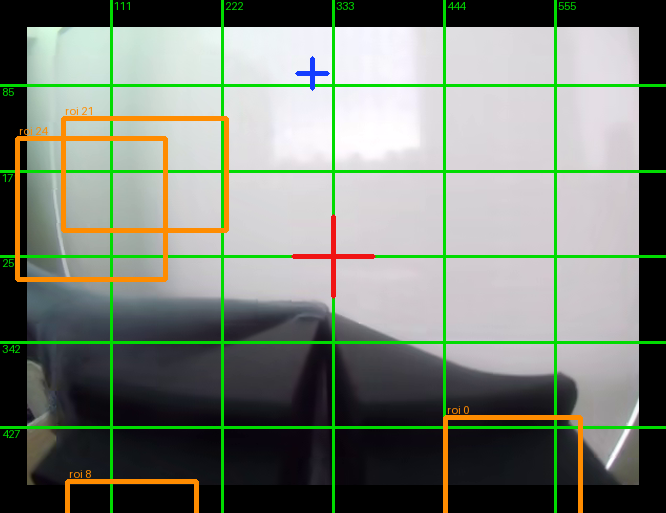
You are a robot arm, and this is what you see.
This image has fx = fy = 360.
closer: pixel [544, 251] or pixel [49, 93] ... Pixel [544, 251].
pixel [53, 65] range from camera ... 92 centimetres.
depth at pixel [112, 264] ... 99 centimetres.
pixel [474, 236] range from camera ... 66 centimetres.
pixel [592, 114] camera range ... 53 centimetres.
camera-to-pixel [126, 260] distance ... 96 centimetres.
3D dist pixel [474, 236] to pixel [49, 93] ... 150 centimetres.
